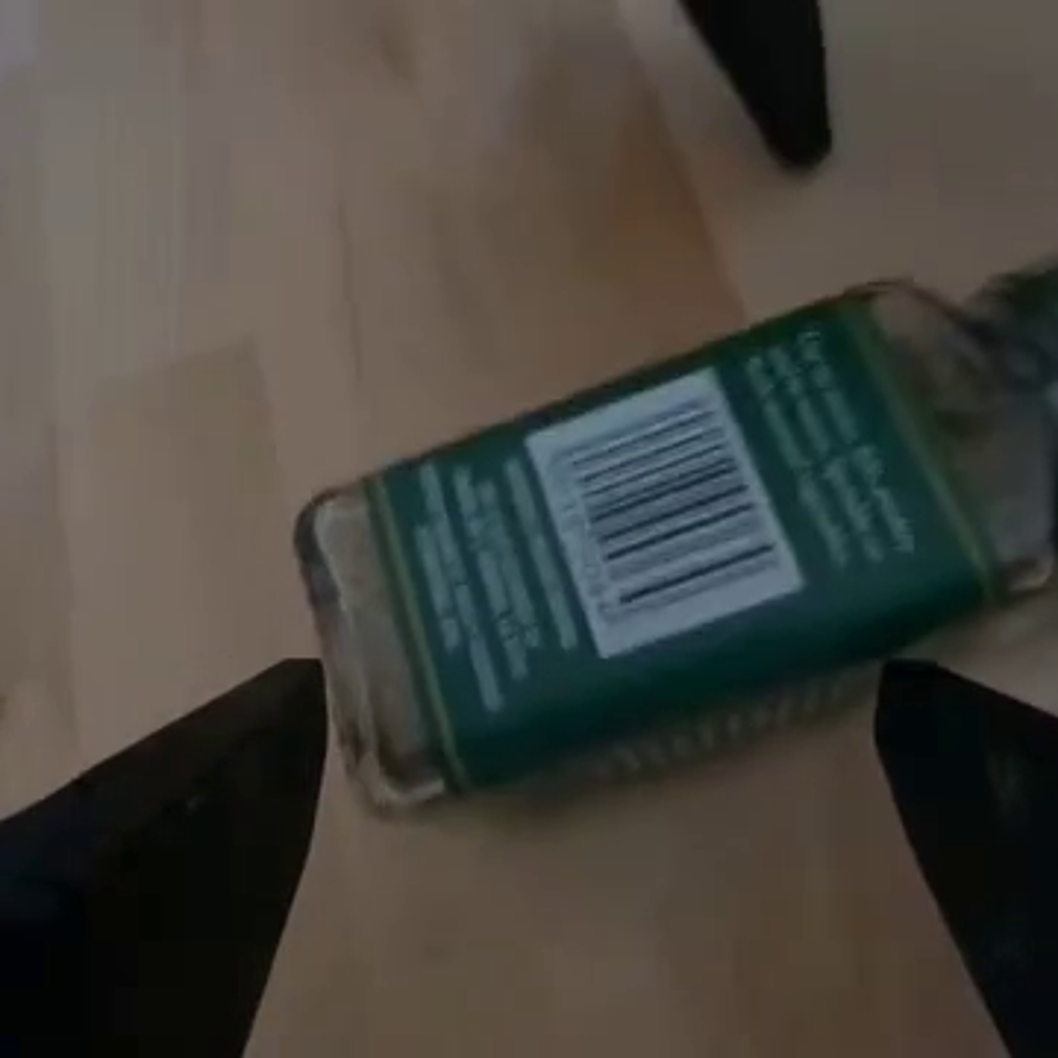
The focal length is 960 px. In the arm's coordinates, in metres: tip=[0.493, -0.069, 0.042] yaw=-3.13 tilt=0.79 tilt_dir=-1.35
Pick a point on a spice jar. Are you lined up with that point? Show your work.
Spice jar: pixel (718, 545)
Spot straight below the gripper: (609, 704)
Offset right in the image: about 0.014 m
Offset up in the image: about 0.015 m
Image right, in the arm's axes = (cos(yaw), sin(yaw)) = (cos(-3.13), sin(-3.13)) = (-1.000, -0.012)
Image up, in the arm's axes = (-sin(yaw), cos(yaw)) = (0.012, -1.000)
Move = offset right * image right + offset up * image up = 0.014 * (-1.000, -0.012) + 0.015 * (0.012, -1.000) = (-0.014, -0.015) m
Goal = tip + move = (0.493, -0.069) + (-0.014, -0.015) = (0.479, -0.084) m
Length of the move = sqrt((-0.014)^2 + (-0.015)^2) = 0.021 m
Lined up (within 0.02 m)? 0.021 >= 0.02, so no
